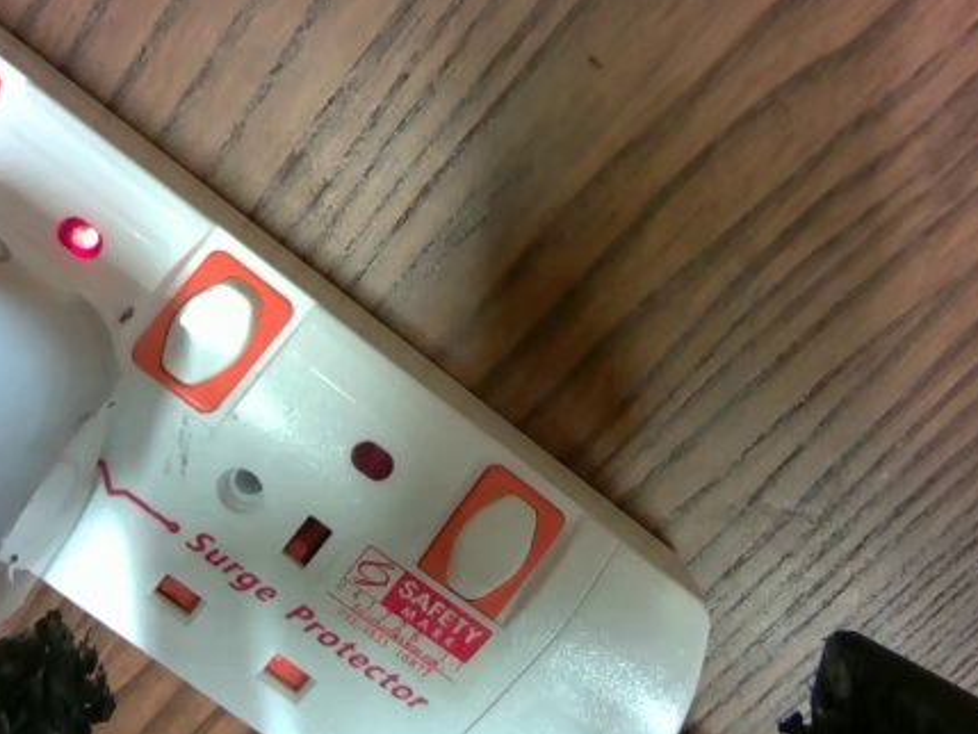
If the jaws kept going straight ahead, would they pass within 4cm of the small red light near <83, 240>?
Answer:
no
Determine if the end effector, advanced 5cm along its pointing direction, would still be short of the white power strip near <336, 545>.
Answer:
no
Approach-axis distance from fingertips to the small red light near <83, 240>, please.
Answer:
3.7cm
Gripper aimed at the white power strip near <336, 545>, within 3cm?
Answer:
yes
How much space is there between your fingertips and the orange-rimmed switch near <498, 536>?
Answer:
2.7cm
